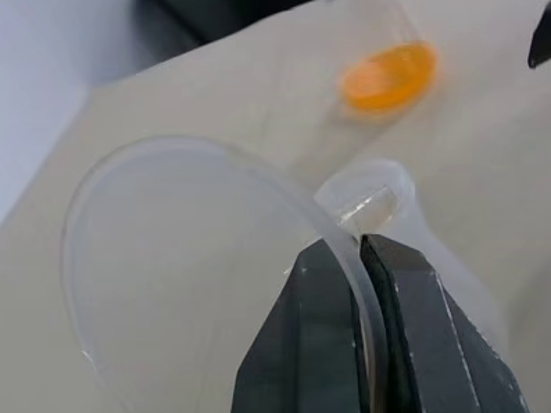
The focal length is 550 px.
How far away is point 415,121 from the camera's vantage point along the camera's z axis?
488 millimetres

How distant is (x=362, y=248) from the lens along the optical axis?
0.086m

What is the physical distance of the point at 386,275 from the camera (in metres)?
0.074

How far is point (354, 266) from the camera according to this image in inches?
3.00

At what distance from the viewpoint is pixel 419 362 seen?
0.061m

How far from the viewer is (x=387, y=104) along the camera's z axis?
0.512 m

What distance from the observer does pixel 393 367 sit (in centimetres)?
6.3

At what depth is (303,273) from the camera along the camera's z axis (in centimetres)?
7.4

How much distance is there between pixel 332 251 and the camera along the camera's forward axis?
0.259 ft
